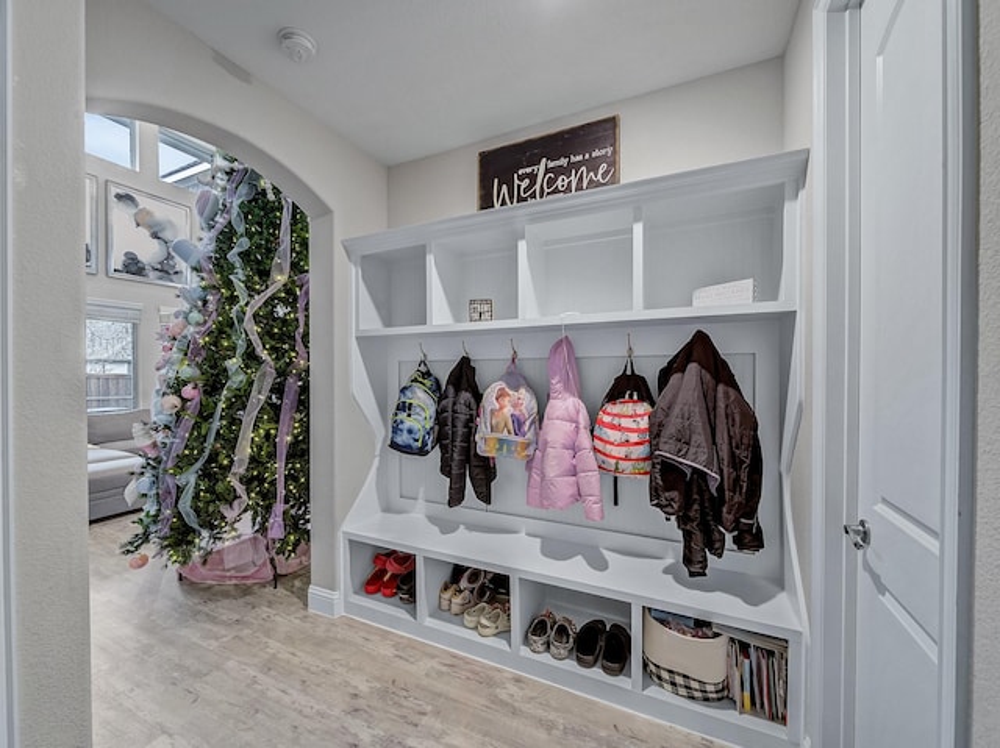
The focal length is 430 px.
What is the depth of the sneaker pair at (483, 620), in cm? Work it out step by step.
Edges: (462, 620), (510, 620)
True size parallel to the image plane: about 21.3 cm
Size in pixels = 510 - 462 = 48 px
Distance = focal length * true size / size in pixels = 430 * 21.3 / 48 = 190.8 cm
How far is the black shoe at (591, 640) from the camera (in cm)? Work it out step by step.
Edges: (594, 619), (584, 667)
True size parallel to the image plane: about 20.5 cm
Size in pixels = sqrt((594 - 584)^2 + (667 - 619)^2) = 49 px
Distance = focal length * true size / size in pixels = 430 * 20.5 / 49 = 179.9 cm
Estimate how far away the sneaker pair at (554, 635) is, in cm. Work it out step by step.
Edges: (526, 629), (574, 643)
True size parallel to the image plane: about 21.2 cm
Size in pixels = sqrt((574 - 526)^2 + (643 - 629)^2) = 50 px
Distance = focal length * true size / size in pixels = 430 * 21.2 / 50 = 182.3 cm
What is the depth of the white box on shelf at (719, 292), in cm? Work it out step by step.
Edges: (691, 297), (755, 290)
True size parallel to the image plane: about 23.7 cm
Size in pixels = sqrt((755 - 691)^2 + (297 - 290)^2) = 64 px
Distance = focal length * true size / size in pixels = 430 * 23.7 / 64 = 159.2 cm
